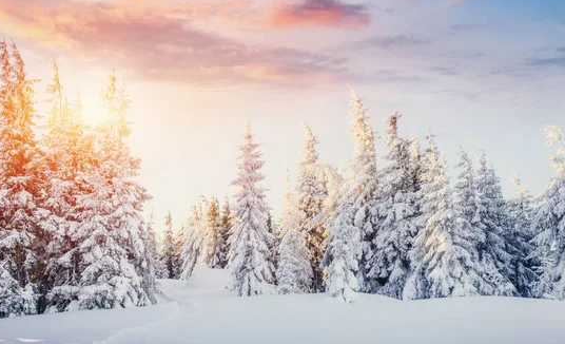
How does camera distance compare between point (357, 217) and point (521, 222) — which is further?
point (521, 222)

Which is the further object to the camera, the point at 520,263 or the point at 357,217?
the point at 520,263

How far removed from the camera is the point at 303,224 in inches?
1368

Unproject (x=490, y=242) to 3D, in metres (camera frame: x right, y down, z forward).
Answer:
(15.59, 5.25, 29.94)

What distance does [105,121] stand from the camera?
23.8 m

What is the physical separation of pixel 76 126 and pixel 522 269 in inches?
1349

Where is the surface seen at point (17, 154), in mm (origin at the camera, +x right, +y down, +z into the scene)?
(-14553, -954, 21304)

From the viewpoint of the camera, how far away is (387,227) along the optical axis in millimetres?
27315

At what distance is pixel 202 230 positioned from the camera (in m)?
61.0

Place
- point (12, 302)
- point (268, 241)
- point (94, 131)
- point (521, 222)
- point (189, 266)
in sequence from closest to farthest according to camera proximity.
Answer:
point (12, 302), point (94, 131), point (268, 241), point (521, 222), point (189, 266)

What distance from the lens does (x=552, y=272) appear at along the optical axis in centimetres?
2625

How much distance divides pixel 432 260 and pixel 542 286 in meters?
8.32

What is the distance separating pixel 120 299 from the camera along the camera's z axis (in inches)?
789

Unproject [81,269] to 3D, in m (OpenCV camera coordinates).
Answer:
(-11.20, 5.44, 21.82)

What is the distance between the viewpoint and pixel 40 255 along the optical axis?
21863 millimetres

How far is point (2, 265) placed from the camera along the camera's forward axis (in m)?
19.4

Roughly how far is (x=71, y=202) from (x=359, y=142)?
18966mm

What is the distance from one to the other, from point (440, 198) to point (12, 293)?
2449 cm

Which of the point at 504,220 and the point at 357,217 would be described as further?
the point at 504,220

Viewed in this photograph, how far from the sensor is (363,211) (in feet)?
88.4

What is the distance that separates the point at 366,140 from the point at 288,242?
36.4 feet

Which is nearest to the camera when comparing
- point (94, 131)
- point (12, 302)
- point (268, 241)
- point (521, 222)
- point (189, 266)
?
point (12, 302)

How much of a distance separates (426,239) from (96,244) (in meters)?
19.9
